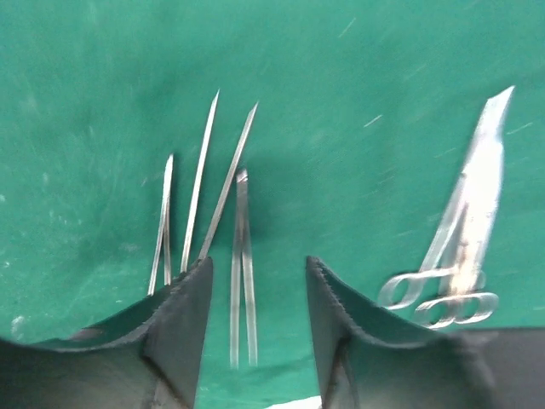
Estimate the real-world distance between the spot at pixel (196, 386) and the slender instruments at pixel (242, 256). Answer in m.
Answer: Close to 0.078 metres.
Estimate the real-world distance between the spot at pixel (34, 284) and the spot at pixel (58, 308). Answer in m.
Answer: Close to 0.019 metres.
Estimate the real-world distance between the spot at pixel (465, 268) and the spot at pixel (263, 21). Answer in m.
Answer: Close to 0.194 metres.
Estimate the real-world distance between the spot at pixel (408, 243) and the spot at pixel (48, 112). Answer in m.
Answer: Close to 0.197 metres.
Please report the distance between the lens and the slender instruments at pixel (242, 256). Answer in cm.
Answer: The slender instruments at pixel (242, 256) sits about 18.4 centimetres away.
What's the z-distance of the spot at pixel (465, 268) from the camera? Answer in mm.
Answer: Roughly 219 millimetres.
